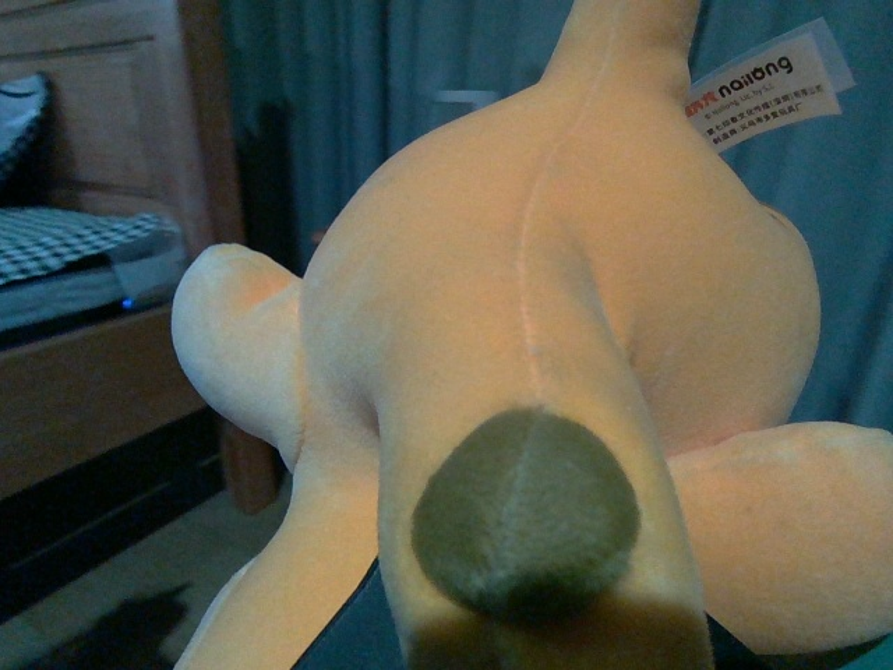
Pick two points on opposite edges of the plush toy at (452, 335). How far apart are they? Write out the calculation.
True size: about 15.8 cm
Endpoints: (175, 335), (816, 335)
Apparent size = 816 - 175 = 641 px
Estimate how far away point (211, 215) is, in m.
0.782
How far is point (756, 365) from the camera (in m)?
0.111
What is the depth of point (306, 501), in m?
0.113
